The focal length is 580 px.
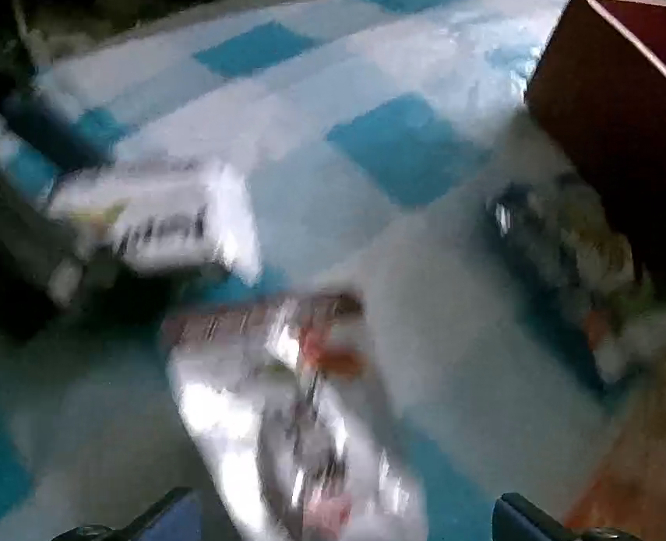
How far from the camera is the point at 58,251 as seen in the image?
0.364 ft

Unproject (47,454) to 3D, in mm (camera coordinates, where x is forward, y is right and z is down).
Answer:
(167, -94, 57)

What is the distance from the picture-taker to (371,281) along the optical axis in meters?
0.207

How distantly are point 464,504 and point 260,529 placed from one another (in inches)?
2.74

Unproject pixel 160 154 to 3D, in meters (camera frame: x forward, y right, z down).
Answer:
(0.233, -0.071, -0.050)

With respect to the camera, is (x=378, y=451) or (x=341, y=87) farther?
(x=341, y=87)

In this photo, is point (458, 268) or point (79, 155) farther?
point (458, 268)

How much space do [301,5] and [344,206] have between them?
17.7 centimetres

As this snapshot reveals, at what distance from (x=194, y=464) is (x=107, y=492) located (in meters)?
0.030

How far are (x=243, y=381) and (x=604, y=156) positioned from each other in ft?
0.600

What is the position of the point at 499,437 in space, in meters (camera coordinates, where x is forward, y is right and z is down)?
(0.179, 0.055, 0.054)

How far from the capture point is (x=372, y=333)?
0.196 m

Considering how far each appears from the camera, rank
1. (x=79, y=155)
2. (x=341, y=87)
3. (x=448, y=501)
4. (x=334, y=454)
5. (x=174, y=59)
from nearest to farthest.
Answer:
(x=334, y=454)
(x=448, y=501)
(x=79, y=155)
(x=341, y=87)
(x=174, y=59)

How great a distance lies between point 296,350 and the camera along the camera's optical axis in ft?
0.509

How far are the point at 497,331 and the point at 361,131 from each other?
0.105 meters

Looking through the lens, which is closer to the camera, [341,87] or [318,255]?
[318,255]

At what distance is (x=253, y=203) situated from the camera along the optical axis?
222mm

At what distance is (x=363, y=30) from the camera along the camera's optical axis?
0.985ft

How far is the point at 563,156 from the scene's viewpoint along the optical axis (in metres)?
0.254

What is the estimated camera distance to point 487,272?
0.701ft

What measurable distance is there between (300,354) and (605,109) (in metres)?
0.170

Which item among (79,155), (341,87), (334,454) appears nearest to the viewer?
(334,454)

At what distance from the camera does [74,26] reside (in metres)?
0.415
